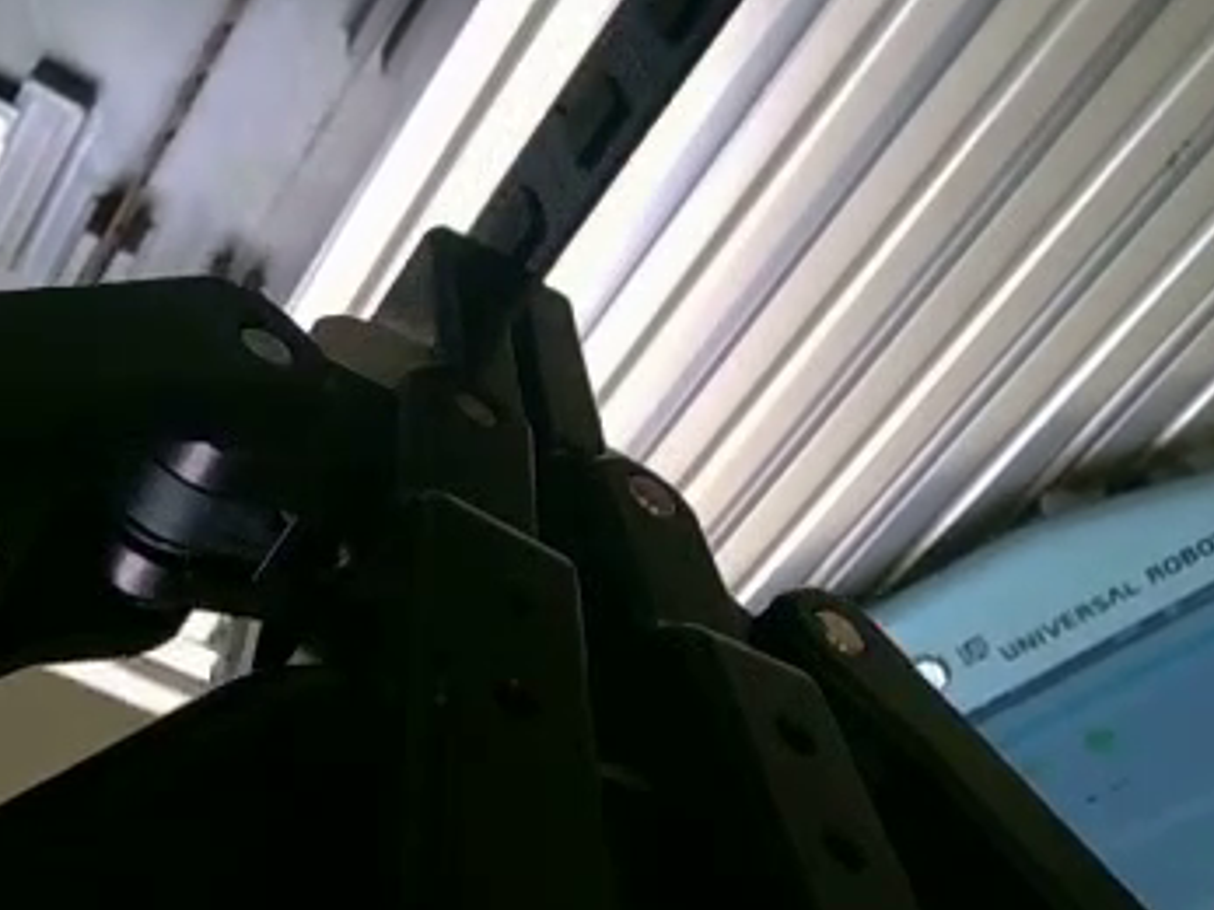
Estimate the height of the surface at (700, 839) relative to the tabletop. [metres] ~0.300 meters
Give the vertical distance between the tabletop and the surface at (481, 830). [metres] ~0.310 meters
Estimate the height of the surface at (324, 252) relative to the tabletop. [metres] ~0.000 meters
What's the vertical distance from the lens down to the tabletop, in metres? ~0.360 meters
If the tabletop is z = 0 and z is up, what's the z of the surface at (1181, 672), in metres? ~0.033 meters
